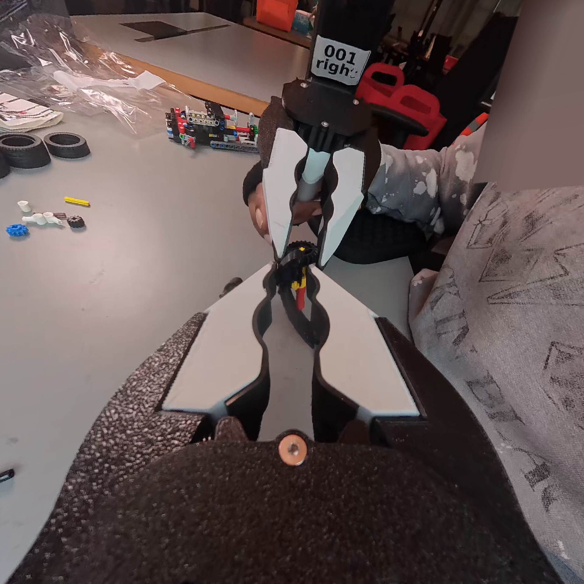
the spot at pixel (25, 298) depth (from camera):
19.5 cm
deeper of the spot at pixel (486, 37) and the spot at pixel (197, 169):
The spot at pixel (486, 37)
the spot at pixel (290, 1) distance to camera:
191.4 cm
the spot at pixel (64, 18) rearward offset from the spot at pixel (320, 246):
26.5 cm
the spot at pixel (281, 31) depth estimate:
199.7 cm
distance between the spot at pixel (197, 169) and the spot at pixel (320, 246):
31.3 cm
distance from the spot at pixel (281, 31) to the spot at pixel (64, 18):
230.6 cm
